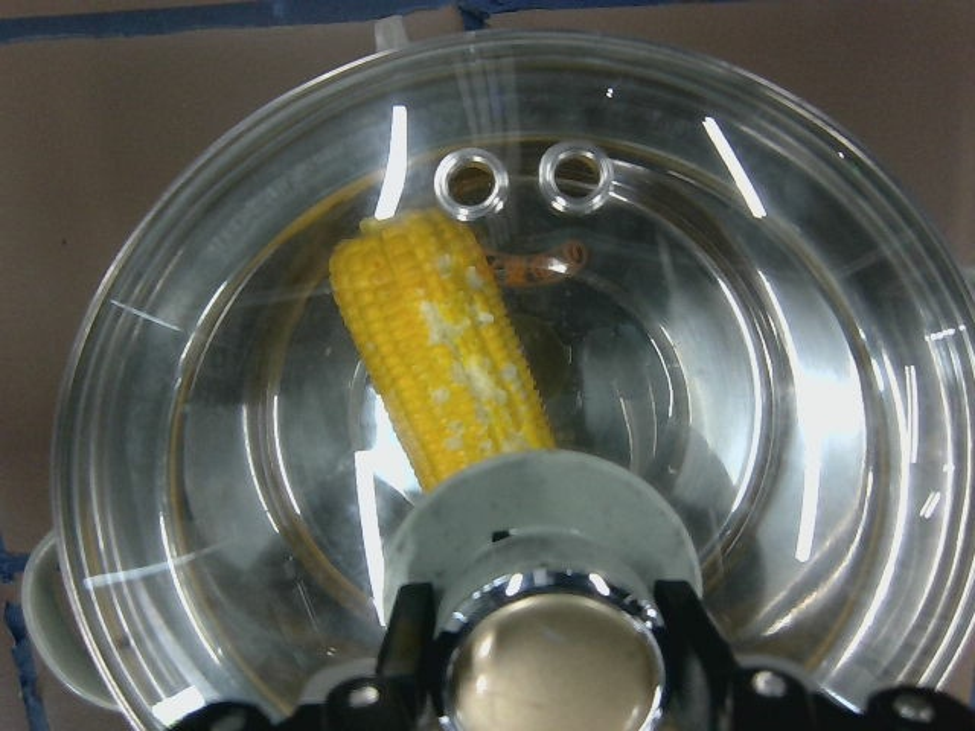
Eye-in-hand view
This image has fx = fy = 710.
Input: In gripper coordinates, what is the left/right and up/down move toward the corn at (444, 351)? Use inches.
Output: It's 1.0 in left and 2.2 in up in the gripper's frame.
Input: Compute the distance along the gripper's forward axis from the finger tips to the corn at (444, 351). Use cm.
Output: Approx. 6.7 cm.
